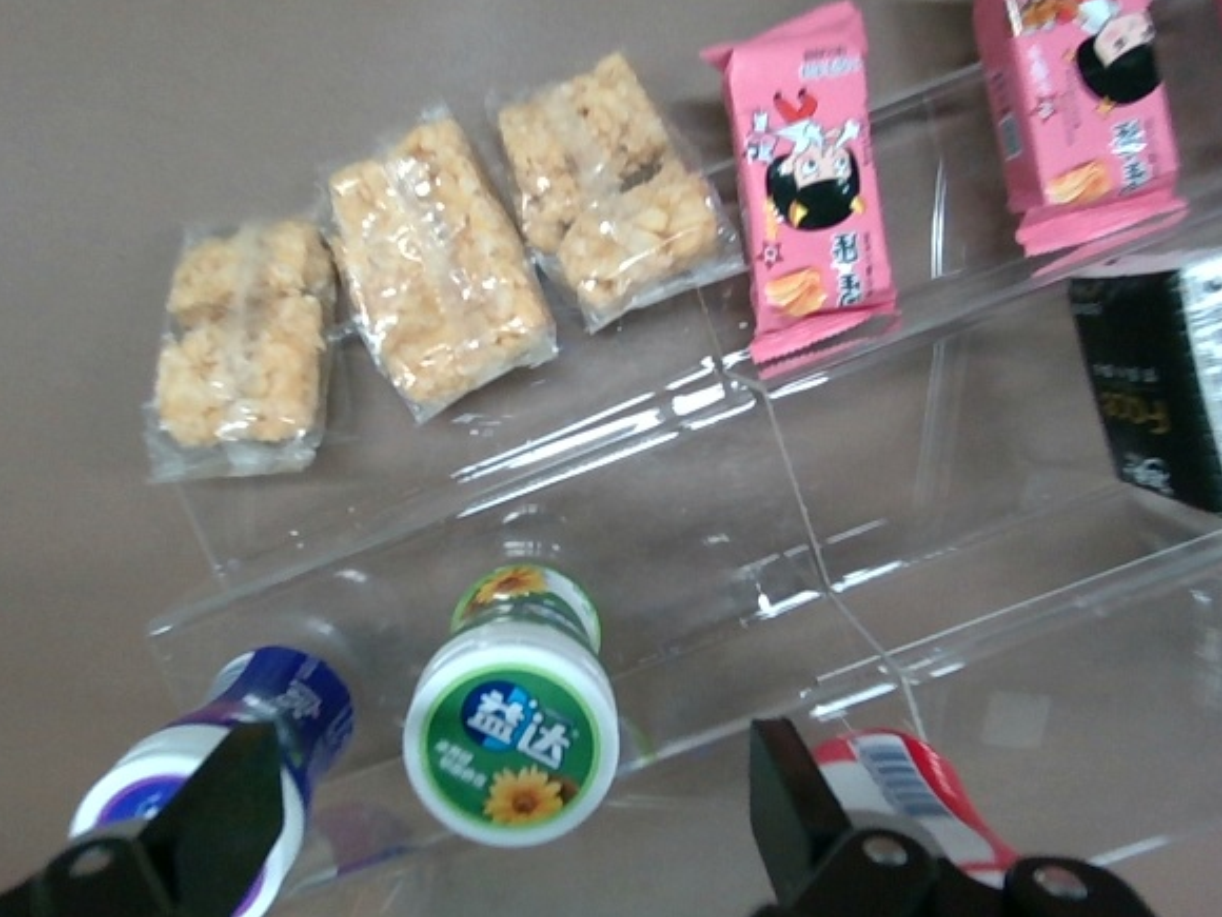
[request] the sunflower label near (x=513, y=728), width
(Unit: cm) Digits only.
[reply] 4
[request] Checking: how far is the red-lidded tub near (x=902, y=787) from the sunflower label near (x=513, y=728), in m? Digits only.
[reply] 0.10
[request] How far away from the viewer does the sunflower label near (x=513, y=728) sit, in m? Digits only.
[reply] 0.20
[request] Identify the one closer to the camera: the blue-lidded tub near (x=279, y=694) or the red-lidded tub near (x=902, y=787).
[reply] red-lidded tub
